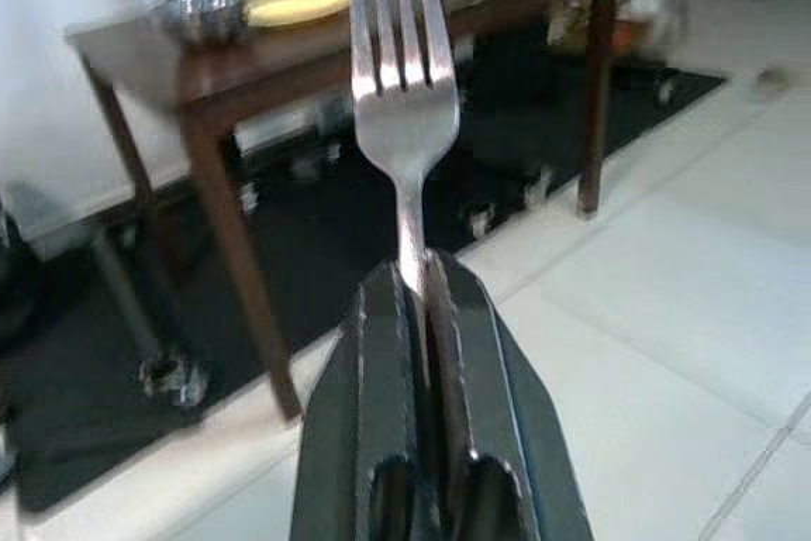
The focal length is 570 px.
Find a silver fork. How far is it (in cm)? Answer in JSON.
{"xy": [406, 104], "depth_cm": 12.7}
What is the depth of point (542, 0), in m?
0.974
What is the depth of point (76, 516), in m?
0.879
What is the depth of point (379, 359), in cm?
7.5
